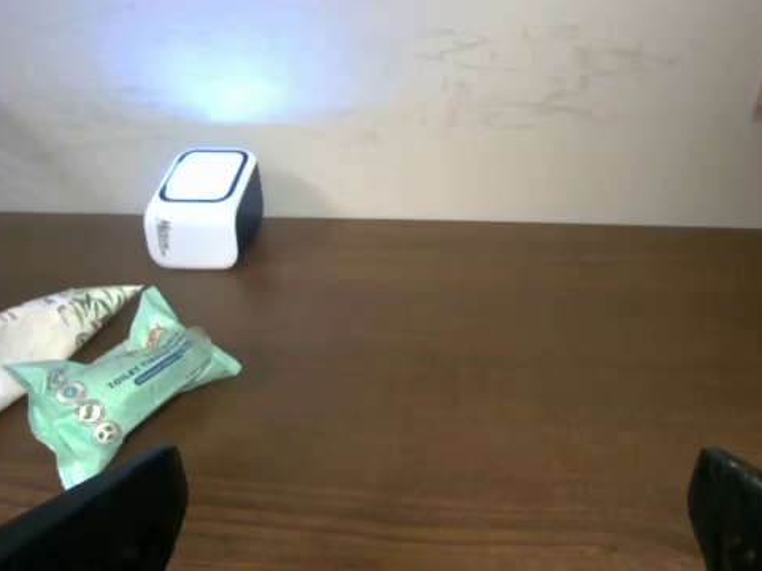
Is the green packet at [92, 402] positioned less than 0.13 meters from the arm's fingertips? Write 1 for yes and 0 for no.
0
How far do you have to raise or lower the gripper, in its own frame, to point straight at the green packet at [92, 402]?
down 0.111 meters
